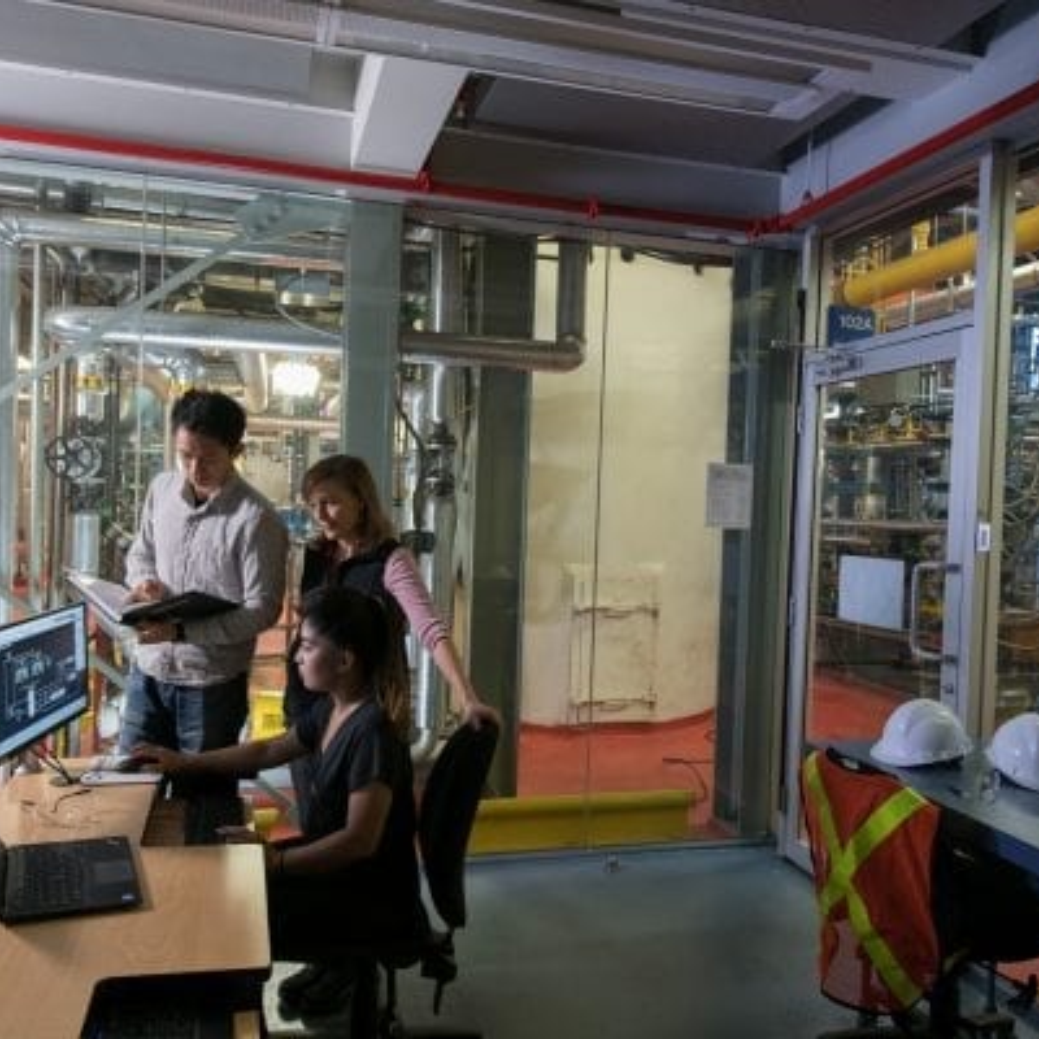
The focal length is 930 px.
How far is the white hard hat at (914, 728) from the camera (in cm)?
222.1
